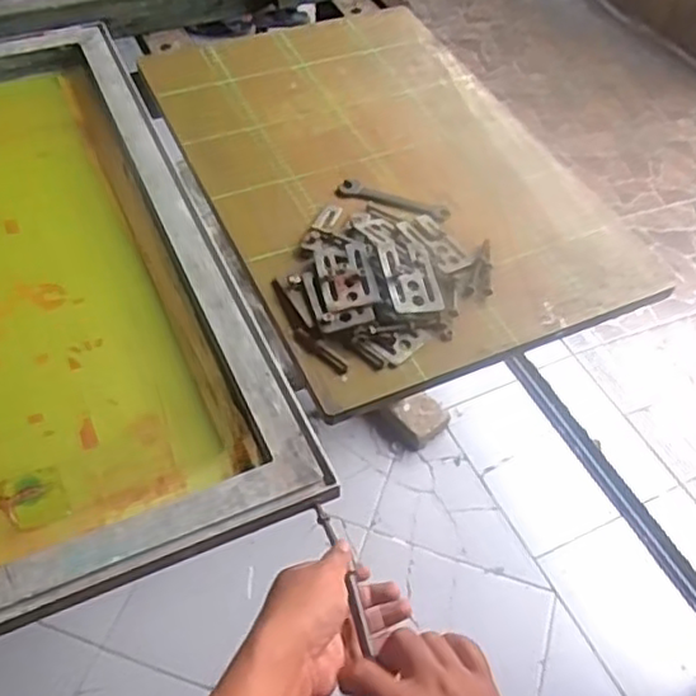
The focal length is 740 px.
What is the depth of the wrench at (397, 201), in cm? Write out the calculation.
Opposite edges: (337, 186), (450, 213)
Real size parallel to the image plane ≈ 12.7 cm
Size in pixels = √((450 − 337)² + (213 − 186)²) = 116 px
Depth = focal length × real size ÷ size in pixels = 740 × 12.7 ÷ 116 = 81.0 cm
